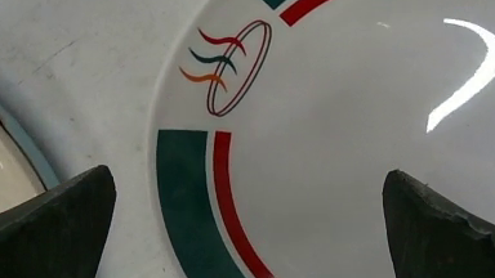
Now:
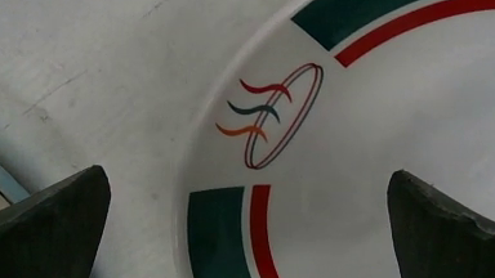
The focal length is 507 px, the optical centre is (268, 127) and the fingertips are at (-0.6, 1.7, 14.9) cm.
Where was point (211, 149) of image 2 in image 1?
[177, 90]
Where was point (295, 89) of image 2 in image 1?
[248, 43]
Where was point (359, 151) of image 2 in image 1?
[308, 105]
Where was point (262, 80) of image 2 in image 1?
[218, 31]
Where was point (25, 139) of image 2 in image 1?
[33, 94]
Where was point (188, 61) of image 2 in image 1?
[166, 26]
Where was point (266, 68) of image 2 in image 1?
[220, 20]
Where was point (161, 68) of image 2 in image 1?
[145, 33]
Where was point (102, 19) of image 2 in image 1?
out of view
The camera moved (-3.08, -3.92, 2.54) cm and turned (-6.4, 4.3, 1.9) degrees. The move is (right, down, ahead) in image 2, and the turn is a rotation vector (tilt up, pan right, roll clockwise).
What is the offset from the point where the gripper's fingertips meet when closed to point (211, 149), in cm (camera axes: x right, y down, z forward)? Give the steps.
In image 1: (177, 90)
Lens distortion: small
Without the rotation = (177, 90) rotated by (6.4, -4.3, -1.9) degrees = (133, 35)
Shift in y = 35 - 149 = -114 px
Pixels from centre = 35 - 127 = -92 px
Depth = (focal length · move down - pixels from centre · move ahead) / shift = (507 · (-3.92) - (-92) · 2.54) / (-114) = (-1987.44 - (-233.68)) / (-114) = -1753.76 / (-114) = 15.4 cm
Right of the camera = (x - centre x) · depth / focal length = (211 - 268) · 15.4 / 507 = -1.7 cm
Down from the camera = (y - centre y) · depth / focal length = (149 - 127) · 15.4 / 507 = 0.7 cm
From the fingertips = (right, down, depth) - fingertips = (-1.7, 0.7, 15.4) - (-0.6, 1.7, 14.9) = (-1.1, -1.0, 0.5) cm
Would closing now pinch that exact spot? maybe
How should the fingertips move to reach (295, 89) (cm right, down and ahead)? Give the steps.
In image 1: (248, 43)
Lens distortion: small
Without the rotation = (248, 43) rotated by (6.4, -4.3, -1.9) degrees = (205, -16)
Shift in y = -16 - 89 = -105 px
Pixels from centre = -16 - 127 = -143 px
Depth = (focal length · move down - pixels from centre · move ahead) / shift = (507 · (-3.92) - (-143) · 2.54) / (-105) = (-1987.44 - (-363.22)) / (-105) = -1624.22 / (-105) = 15.5 cm
Right of the camera = (x - centre x) · depth / focal length = (295 - 268) · 15.5 / 507 = 0.8 cm
Down from the camera = (y - centre y) · depth / focal length = (89 - 127) · 15.5 / 507 = -1.2 cm
From the fingertips = (right, down, depth) - fingertips = (0.8, -1.2, 15.5) - (-0.6, 1.7, 14.9) = (1.4, -2.9, 0.6) cm
Would closing now pinch that exact spot? no
